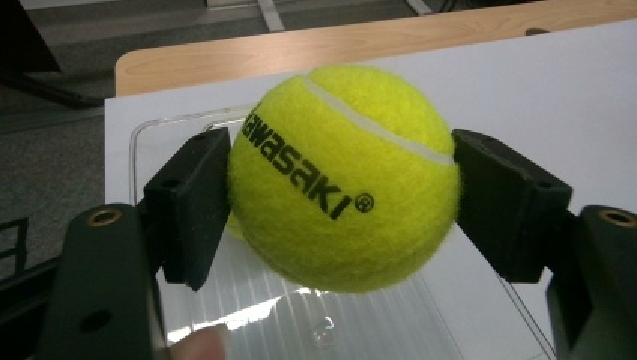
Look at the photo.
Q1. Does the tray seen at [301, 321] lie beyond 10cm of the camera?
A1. yes

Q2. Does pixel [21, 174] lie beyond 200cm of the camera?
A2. no

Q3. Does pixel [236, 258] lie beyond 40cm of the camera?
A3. no

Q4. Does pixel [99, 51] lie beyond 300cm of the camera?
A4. no

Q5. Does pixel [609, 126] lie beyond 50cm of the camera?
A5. no

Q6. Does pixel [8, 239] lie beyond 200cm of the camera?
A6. no

